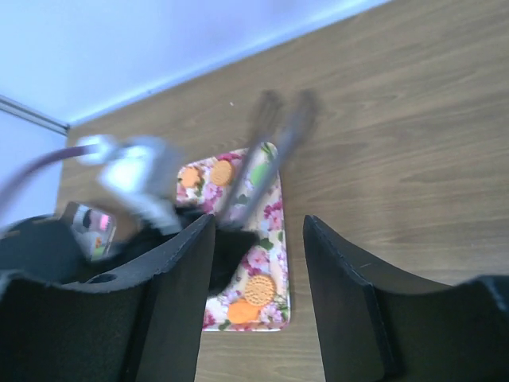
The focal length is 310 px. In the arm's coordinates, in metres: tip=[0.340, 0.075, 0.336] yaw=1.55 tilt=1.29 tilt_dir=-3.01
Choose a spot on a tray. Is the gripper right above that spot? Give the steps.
Tray: pixel (266, 259)
Spot straight below the gripper: (372, 280)
Offset right in the image ≈ -0.154 m
Offset up in the image ≈ 0.040 m
Image right, in the arm's axes = (cos(yaw), sin(yaw)) = (cos(1.55), sin(1.55)) = (0.021, 1.000)
Image up, in the arm's axes = (-sin(yaw), cos(yaw)) = (-1.000, 0.021)
Move = offset right × image right + offset up × image up = -0.154 × (0.021, 1.000) + 0.040 × (-1.000, 0.021) = (-0.043, -0.153) m
Target = tip + move = (0.340, 0.075) + (-0.043, -0.153) = (0.297, -0.078) m
Distance to move = √((-0.043)² + (-0.153)²) = 0.159 m
Lined up (within 0.02 m)? 0.159 ≥ 0.02, so no
